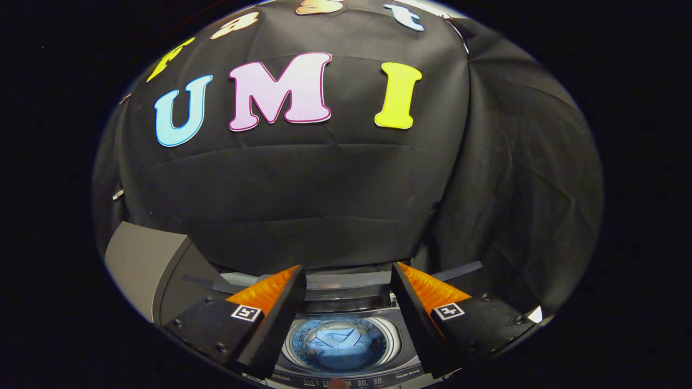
In the comparison between the surface at (279, 91) and the surface at (215, 179), the closer to the camera is the surface at (279, 91).
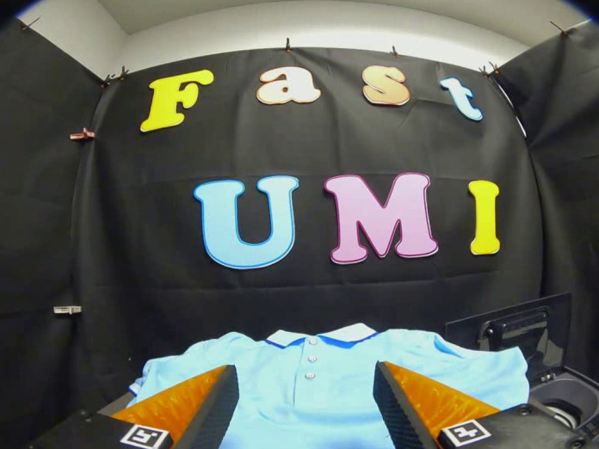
In the comparison between the surface at (409, 407) and the surface at (412, 226), the closer to the camera is the surface at (409, 407).
